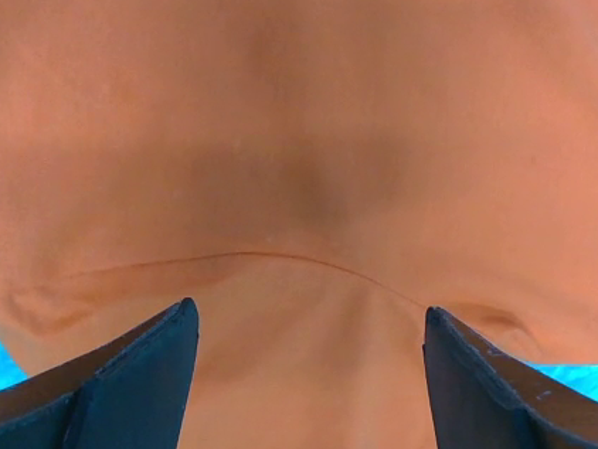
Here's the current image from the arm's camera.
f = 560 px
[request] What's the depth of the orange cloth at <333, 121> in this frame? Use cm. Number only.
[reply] 20
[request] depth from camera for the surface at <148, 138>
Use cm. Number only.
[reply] 19
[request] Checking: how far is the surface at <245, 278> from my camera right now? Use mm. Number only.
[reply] 213
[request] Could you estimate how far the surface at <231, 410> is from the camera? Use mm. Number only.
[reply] 233
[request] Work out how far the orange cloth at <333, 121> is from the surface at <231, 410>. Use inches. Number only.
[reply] 5
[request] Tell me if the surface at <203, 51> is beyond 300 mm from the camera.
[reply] No.
